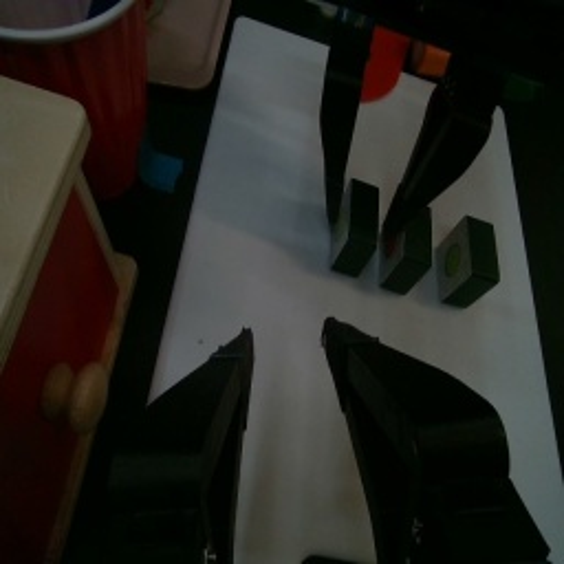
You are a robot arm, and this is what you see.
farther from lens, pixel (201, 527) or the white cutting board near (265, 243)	the white cutting board near (265, 243)
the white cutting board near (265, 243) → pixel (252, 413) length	0.083 metres
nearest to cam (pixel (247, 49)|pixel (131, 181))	pixel (131, 181)
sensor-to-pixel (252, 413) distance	0.193 metres
